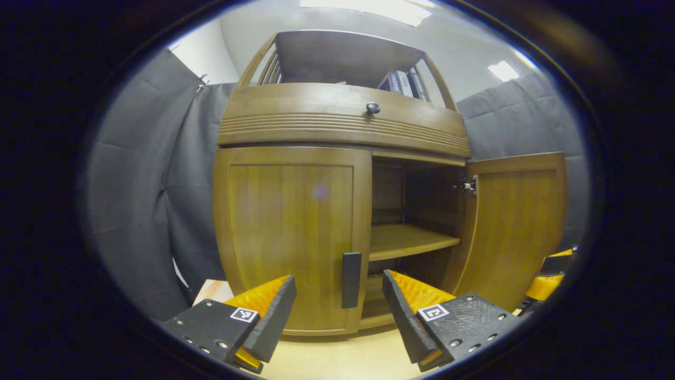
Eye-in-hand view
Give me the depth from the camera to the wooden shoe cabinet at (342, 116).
29.2 cm
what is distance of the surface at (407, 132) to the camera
31.1 cm
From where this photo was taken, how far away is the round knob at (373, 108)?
28.2 cm
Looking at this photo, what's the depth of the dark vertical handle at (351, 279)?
26.6 cm
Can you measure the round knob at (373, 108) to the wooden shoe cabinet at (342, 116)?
6.2 cm
